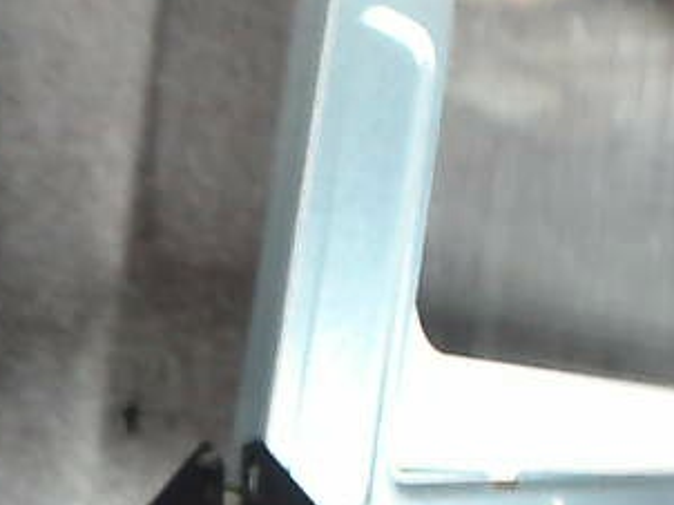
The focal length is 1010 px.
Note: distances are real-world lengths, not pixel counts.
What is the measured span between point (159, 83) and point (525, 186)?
0.109 m

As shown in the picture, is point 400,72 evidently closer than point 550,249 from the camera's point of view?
Yes

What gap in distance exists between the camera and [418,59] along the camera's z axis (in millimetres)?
152

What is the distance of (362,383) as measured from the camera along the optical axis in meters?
0.144

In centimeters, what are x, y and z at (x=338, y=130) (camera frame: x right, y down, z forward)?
(0.0, -1.7, 13.8)

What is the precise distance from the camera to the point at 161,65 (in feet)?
0.533

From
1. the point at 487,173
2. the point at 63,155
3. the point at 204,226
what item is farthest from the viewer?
the point at 487,173

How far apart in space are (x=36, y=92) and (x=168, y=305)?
1.63 inches

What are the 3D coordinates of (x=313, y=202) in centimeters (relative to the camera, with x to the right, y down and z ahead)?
(-0.3, -0.7, 13.4)

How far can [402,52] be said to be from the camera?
14.9cm

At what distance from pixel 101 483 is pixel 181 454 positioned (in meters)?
0.017

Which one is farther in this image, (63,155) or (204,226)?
(204,226)

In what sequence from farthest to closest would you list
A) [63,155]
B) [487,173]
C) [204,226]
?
1. [487,173]
2. [204,226]
3. [63,155]

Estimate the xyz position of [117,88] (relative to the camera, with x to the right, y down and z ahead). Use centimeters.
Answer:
(-3.4, -2.6, 15.5)

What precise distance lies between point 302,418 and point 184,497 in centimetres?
3.4

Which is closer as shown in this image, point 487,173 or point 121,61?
point 121,61

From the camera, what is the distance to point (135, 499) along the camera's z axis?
160 millimetres

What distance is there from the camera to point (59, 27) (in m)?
0.146

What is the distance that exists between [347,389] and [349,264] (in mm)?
17

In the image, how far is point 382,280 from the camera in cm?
14.6

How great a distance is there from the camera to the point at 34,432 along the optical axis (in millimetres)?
144

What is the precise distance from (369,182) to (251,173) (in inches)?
1.65

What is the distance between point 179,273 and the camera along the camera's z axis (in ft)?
0.546
